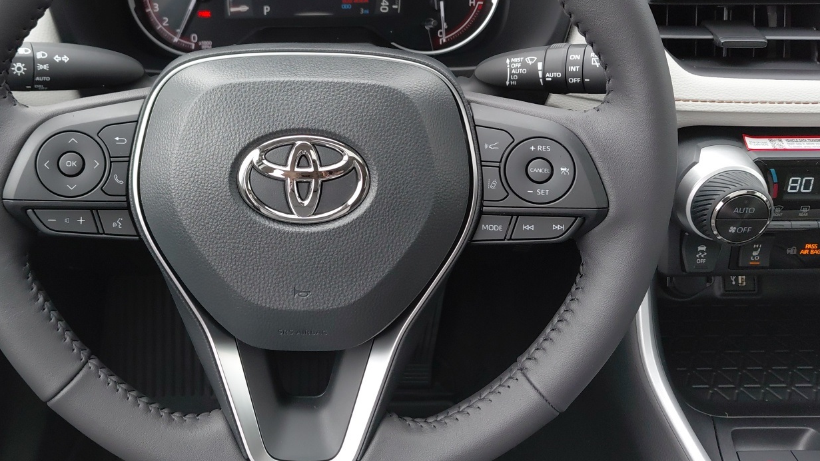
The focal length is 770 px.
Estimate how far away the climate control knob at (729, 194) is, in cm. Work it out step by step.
Opposite edges: (723, 144), (723, 242)
True span ≈ 6.6 cm
Span in the image = 242 - 144 = 98 px
Depth = focal length × true span / span in the image = 770 × 6.6 / 98 = 51.9 cm
